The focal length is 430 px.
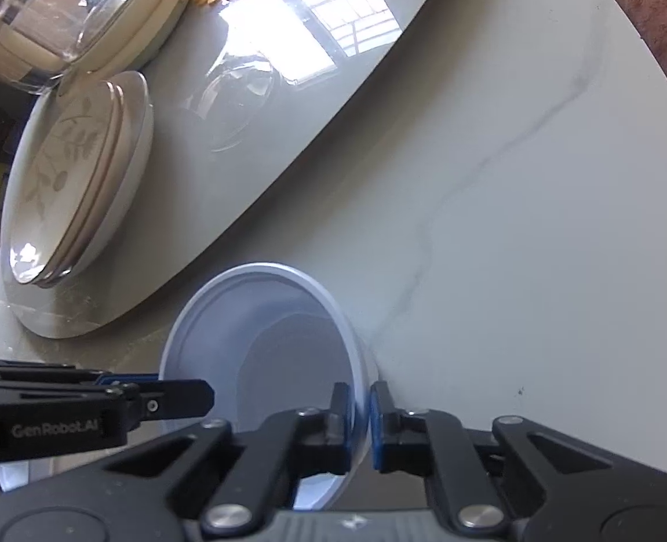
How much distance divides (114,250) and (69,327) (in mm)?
90

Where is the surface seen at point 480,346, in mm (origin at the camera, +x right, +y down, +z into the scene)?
(66, 34, 182)

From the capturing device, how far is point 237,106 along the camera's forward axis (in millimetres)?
280

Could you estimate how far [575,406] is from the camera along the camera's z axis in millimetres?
155

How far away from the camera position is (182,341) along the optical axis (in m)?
0.186

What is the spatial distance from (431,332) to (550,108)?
13.2cm

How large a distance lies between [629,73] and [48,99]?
31.74 inches

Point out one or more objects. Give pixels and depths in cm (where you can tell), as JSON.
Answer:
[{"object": "pale marbled desk", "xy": [553, 256], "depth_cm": 17.6}, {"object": "glass-lidded pot", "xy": [77, 6]}]

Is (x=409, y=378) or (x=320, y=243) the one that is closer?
(x=409, y=378)

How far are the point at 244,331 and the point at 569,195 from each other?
165 mm

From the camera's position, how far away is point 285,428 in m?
0.094

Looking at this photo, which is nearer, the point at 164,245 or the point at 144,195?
the point at 164,245

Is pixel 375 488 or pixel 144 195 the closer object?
pixel 375 488

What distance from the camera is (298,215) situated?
0.250m

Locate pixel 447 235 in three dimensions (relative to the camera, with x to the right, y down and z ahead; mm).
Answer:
(55, -17, 203)

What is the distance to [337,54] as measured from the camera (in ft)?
0.810

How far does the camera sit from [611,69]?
180 millimetres

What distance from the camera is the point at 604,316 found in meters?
0.158
